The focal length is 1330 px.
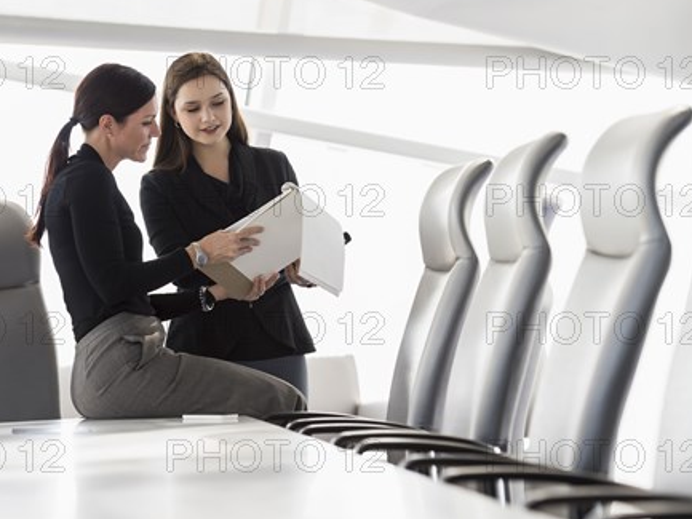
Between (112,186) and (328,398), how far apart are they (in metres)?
3.91

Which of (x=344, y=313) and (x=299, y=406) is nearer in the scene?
(x=299, y=406)

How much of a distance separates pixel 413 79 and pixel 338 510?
7126 mm

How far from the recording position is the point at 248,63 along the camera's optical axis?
335 inches

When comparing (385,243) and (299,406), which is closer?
(299,406)

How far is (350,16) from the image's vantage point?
26.8ft

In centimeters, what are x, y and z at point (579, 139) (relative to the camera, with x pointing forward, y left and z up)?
(969, -170, 87)

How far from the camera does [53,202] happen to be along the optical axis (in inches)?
148

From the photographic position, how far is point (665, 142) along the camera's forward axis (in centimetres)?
300

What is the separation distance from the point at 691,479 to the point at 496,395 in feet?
4.53

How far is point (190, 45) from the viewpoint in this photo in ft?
24.9

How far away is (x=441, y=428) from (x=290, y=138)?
4.54 m

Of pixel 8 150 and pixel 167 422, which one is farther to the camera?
pixel 8 150

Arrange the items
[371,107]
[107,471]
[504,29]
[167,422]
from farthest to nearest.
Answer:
[371,107], [504,29], [167,422], [107,471]

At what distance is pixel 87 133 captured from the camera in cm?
406

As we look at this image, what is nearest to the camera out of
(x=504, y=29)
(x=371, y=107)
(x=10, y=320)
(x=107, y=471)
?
(x=107, y=471)

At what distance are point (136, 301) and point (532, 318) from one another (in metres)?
1.13

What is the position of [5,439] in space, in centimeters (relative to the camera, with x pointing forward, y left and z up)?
(337, 87, -46)

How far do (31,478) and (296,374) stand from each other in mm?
2082

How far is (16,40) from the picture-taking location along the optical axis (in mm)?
7384

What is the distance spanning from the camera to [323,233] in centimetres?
421

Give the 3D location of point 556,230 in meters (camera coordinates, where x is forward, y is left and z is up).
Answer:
(9.91, -1.57, 0.21)

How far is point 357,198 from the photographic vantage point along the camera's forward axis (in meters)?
8.95
